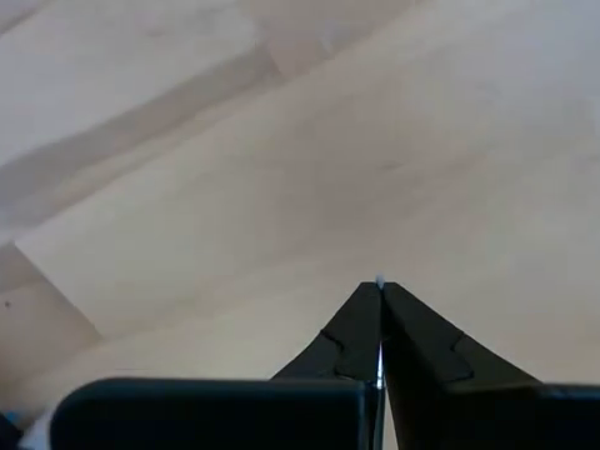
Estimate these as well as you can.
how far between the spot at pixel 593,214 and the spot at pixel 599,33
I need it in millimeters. A straight line from the spot at pixel 593,214 to the spot at pixel 599,33 would be 60 millimeters long.
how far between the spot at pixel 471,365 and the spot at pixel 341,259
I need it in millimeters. A straight line from the spot at pixel 471,365 to the spot at pixel 341,259 would be 85 millimeters long.
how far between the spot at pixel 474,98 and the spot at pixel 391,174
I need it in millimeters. A straight line from the spot at pixel 474,98 to the spot at pixel 391,174 would be 35 millimeters long.
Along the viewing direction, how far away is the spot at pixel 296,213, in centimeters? Measured from the camera, the spot at pixel 296,213 is 13.8 centimeters away.
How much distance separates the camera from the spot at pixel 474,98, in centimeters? The spot at pixel 474,98 lies at roughly 12.2 centimeters from the camera.
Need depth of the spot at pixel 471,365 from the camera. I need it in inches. Looking through the camera, the spot at pixel 471,365 is about 2.4 inches away.
